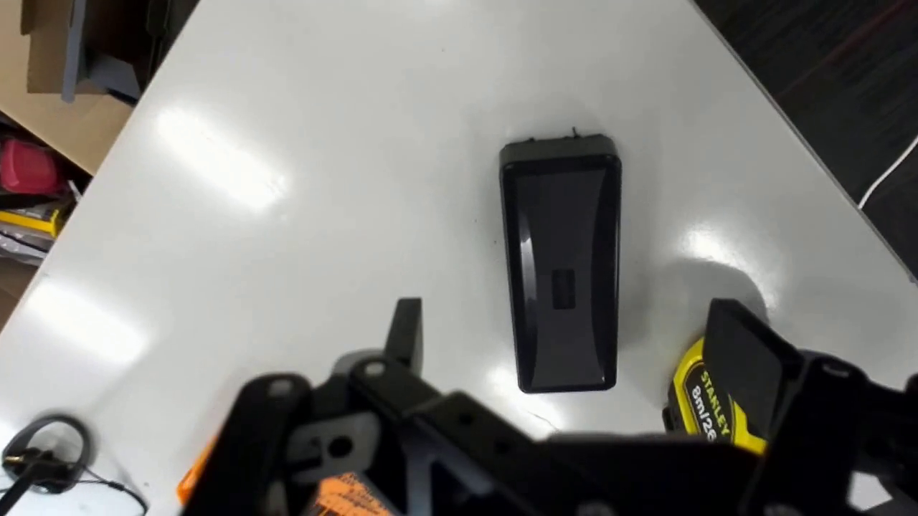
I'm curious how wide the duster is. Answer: 4.7 cm.
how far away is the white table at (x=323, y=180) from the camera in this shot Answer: 24.7 cm.
